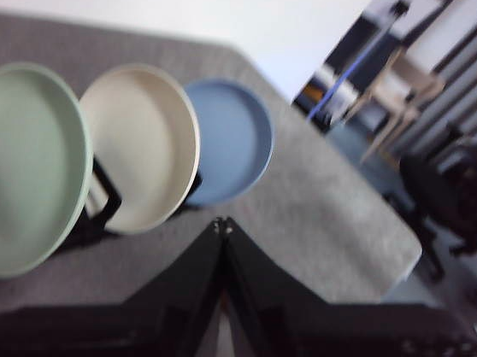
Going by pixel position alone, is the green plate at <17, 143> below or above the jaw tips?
Above
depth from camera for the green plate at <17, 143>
Approximately 39.9 cm
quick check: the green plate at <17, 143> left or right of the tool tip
Left
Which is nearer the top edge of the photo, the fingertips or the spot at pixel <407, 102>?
The spot at pixel <407, 102>
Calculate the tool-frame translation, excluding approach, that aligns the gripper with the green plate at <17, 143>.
21.0 cm to the left, 5.9 cm down
